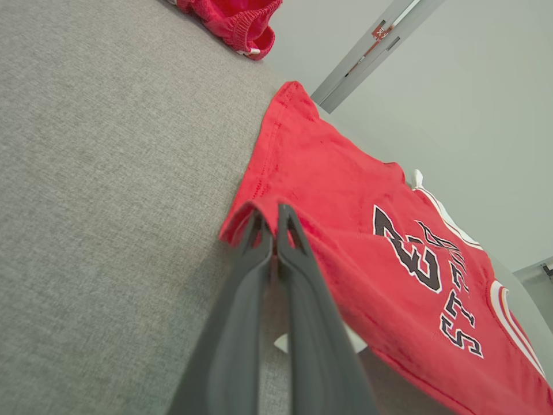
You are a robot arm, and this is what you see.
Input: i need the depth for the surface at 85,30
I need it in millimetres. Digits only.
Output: 193
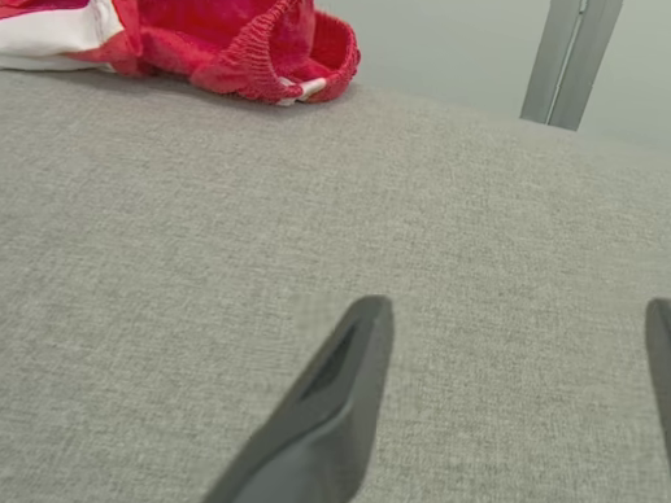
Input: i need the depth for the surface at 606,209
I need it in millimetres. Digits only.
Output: 315
